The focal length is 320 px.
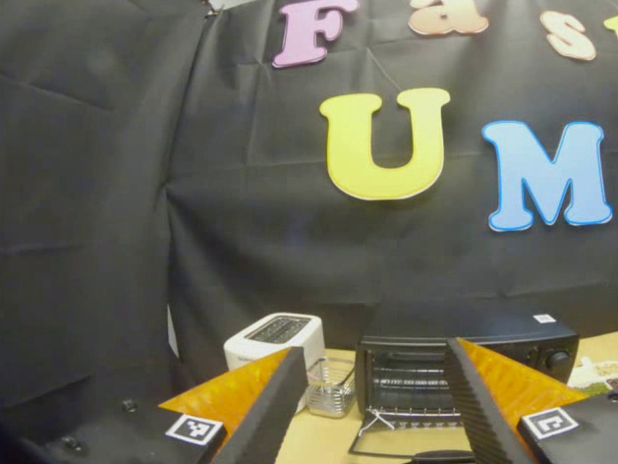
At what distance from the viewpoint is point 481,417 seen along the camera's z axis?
2.94 inches

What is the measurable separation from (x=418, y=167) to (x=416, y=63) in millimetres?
400

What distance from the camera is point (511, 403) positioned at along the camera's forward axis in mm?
74

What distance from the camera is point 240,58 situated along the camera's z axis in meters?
1.00

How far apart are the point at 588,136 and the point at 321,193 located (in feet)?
2.57

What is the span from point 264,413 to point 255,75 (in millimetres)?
1115

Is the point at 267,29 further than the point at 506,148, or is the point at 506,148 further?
the point at 267,29

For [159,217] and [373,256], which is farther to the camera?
[159,217]

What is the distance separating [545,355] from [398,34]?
3.515 feet

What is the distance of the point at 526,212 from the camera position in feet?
2.11

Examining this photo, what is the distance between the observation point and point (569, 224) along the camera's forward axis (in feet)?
1.96

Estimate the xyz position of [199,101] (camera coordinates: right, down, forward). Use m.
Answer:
(-0.403, -0.500, 0.974)

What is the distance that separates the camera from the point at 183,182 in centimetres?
93.9

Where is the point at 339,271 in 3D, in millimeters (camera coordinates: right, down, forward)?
(76, 117, 801)

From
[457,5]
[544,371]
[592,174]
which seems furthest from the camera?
[457,5]

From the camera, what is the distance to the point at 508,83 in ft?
2.19

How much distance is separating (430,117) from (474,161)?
0.18 m

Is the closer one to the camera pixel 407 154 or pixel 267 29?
pixel 407 154

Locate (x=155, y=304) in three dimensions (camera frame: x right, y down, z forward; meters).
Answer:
(-0.452, 0.242, 0.820)

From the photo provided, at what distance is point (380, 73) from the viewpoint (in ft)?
2.65

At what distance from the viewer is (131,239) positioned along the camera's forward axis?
0.77 m

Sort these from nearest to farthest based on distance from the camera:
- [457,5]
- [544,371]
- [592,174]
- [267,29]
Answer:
[544,371] → [592,174] → [457,5] → [267,29]

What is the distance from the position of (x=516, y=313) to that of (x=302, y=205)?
585 millimetres
